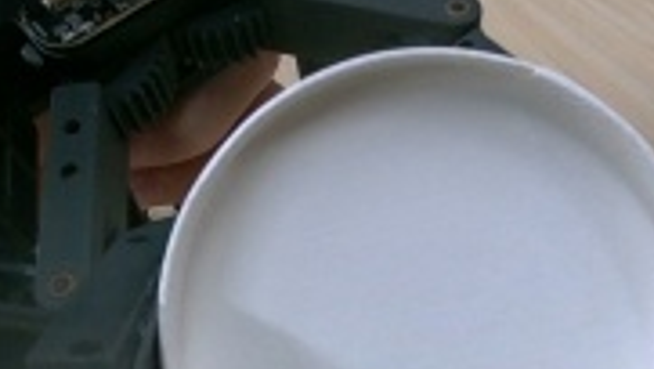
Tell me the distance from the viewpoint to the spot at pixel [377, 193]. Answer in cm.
From the lens, the spot at pixel [377, 193] is about 7.8 cm away.
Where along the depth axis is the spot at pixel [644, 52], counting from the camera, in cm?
Relative to the camera, the spot at pixel [644, 52] sits at a depth of 28.4 cm.
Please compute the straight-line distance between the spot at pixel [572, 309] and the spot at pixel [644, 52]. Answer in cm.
The 3D distance between the spot at pixel [572, 309] and the spot at pixel [644, 52] comes to 23.5 cm.
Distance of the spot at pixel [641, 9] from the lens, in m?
The distance from the camera to the spot at pixel [641, 9] is 0.300 m.
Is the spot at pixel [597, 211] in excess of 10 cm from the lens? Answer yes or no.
No
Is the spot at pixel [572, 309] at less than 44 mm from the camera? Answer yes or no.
No
